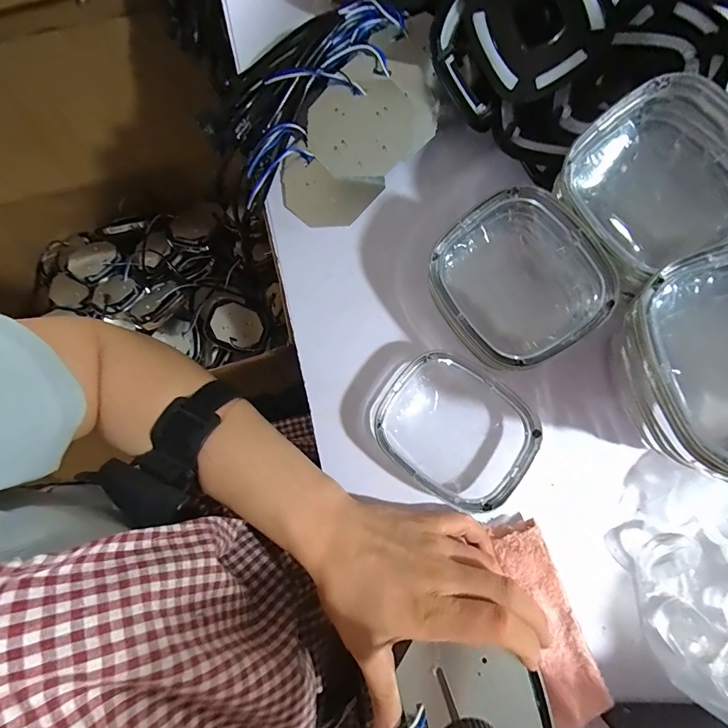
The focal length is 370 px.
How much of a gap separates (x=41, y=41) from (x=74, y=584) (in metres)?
0.809

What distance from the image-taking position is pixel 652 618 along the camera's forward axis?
0.288 metres

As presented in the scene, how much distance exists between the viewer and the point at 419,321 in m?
0.341

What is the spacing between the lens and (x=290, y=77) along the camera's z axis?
1.105 feet

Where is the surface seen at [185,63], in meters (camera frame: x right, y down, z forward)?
(-0.252, -0.424, 0.527)

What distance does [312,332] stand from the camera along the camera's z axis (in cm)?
34.2

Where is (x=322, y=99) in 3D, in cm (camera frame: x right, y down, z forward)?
(-3.8, -24.1, 34.2)

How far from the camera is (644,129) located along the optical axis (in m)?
0.261

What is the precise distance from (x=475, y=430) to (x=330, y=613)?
0.171 meters

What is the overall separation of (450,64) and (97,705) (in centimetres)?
45.2

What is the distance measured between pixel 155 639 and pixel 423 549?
158mm

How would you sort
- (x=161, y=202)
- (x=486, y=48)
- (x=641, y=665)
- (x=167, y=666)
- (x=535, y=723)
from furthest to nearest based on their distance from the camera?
(x=161, y=202)
(x=486, y=48)
(x=641, y=665)
(x=535, y=723)
(x=167, y=666)

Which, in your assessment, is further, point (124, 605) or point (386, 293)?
point (386, 293)

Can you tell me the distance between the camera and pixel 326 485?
26.6 centimetres

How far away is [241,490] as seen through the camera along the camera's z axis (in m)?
0.251

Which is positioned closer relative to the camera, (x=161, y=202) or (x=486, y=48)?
(x=486, y=48)

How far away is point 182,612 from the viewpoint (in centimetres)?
18.8

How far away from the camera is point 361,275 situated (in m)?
0.347

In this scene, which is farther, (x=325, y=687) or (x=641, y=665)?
(x=325, y=687)

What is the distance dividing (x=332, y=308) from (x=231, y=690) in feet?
0.897

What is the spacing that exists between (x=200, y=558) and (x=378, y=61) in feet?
1.341

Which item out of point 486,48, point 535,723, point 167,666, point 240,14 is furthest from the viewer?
point 240,14

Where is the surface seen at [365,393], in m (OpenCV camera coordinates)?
(0.001, 0.025, 0.318)
